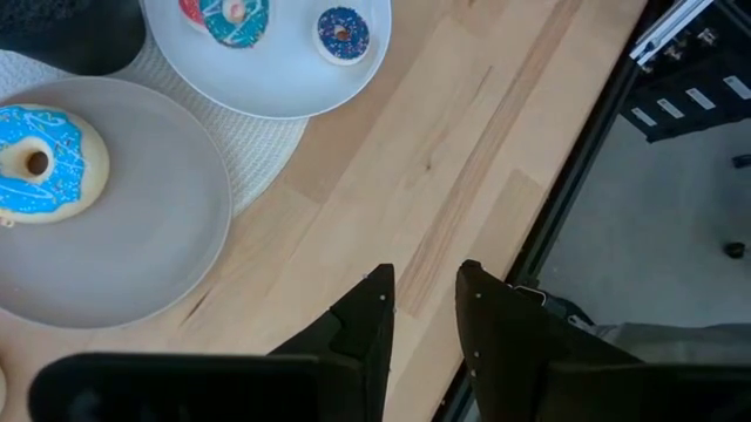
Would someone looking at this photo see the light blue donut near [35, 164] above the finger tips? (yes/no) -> Yes
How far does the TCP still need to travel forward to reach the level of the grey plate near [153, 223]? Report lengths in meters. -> 0.183
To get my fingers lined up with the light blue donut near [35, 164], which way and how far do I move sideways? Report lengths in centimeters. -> left 25.4
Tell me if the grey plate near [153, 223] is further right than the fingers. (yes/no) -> No
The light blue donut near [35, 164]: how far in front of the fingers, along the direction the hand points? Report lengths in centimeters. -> 16.5
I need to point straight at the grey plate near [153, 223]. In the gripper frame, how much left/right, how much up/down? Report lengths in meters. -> left 0.191, down 0.053
